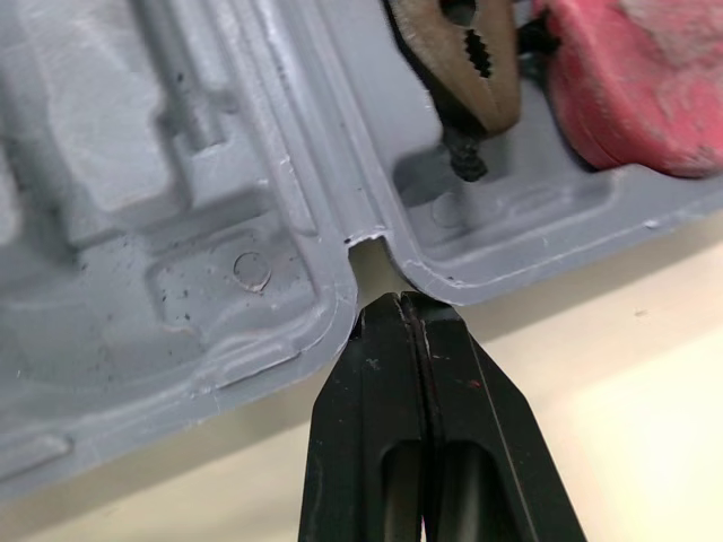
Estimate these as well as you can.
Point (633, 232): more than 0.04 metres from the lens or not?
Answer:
Yes.
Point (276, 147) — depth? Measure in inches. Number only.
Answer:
3
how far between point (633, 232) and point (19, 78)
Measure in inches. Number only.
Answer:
5
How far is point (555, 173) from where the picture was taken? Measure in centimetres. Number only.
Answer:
11
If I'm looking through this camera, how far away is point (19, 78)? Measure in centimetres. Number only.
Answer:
9
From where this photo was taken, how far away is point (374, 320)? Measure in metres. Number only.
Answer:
0.08
